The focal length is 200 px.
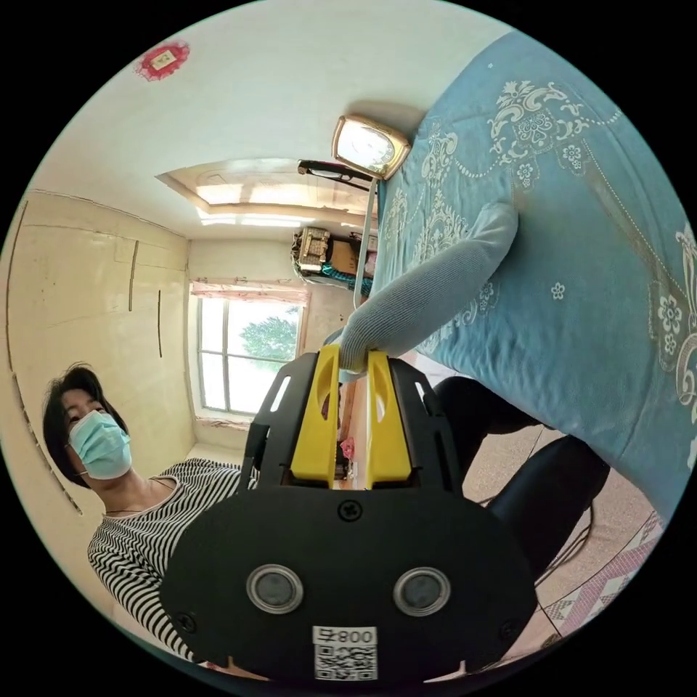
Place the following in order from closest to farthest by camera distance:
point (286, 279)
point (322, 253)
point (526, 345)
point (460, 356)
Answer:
point (526, 345) < point (460, 356) < point (322, 253) < point (286, 279)

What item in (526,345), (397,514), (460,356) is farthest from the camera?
(460,356)

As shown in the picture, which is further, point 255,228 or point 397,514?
point 255,228

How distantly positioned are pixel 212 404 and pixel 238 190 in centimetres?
496.4

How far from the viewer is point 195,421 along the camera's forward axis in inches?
166.42

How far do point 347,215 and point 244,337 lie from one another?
3295 millimetres

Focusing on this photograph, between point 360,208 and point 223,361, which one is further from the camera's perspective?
point 223,361

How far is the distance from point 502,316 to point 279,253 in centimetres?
416.5

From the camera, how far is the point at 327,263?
3.029 meters

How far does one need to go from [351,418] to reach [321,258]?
3.309 m

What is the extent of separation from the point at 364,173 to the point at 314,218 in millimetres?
1522

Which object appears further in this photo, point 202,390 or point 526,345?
point 202,390

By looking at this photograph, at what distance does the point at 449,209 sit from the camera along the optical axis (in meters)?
0.489

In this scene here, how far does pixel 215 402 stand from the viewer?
4595 millimetres

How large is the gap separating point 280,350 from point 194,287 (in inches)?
96.15

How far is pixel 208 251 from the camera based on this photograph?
133.26 inches

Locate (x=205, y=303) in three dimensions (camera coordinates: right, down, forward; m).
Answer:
(-3.363, -1.160, 3.917)

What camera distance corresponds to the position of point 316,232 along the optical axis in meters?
2.746

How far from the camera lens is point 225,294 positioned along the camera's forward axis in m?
3.660

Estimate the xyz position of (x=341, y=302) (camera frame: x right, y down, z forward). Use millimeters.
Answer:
(-195, -1046, 4030)

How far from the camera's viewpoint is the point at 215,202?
202.2cm

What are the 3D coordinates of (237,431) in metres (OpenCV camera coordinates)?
(-2.842, 1.937, 4.415)

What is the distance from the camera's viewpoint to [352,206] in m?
2.184
